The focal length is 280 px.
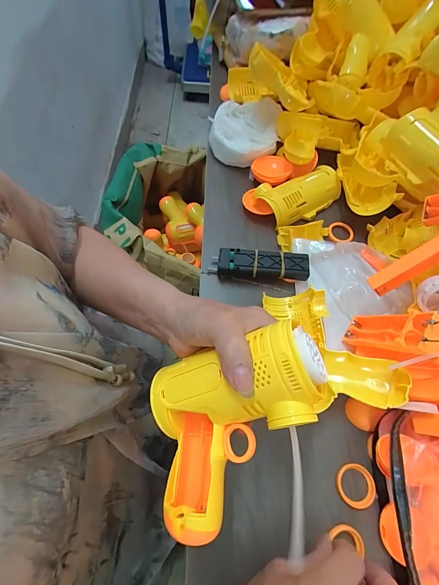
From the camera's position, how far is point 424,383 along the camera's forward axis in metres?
0.256

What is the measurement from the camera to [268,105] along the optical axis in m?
0.461

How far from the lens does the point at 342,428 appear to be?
297 mm

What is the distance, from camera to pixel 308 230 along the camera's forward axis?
0.376 m

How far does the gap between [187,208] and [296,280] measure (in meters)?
0.406

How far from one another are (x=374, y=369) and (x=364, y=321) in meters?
0.070

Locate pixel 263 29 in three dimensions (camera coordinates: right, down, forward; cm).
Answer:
(7.4, -44.4, 47.9)

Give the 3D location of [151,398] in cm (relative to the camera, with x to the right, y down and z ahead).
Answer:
(-5.2, 8.2, 21.9)

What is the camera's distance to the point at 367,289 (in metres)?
0.345

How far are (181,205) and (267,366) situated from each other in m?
0.619

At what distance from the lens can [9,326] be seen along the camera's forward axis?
0.514ft

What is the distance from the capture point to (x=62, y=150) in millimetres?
1077

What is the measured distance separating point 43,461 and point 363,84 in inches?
23.87

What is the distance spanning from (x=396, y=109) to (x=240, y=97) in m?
0.250

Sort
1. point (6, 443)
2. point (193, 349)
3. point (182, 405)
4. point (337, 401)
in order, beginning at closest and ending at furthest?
1. point (6, 443)
2. point (182, 405)
3. point (193, 349)
4. point (337, 401)

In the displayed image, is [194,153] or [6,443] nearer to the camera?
[6,443]

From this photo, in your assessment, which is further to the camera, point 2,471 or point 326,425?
point 326,425

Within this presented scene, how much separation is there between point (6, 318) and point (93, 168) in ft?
4.362

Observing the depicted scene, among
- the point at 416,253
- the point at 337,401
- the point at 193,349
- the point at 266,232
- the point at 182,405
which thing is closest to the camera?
the point at 182,405

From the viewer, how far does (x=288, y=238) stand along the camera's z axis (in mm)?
369

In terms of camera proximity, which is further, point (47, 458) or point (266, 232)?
point (266, 232)

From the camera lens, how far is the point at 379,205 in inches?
15.04

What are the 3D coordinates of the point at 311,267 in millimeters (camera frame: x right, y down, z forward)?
(119, -33, 367)
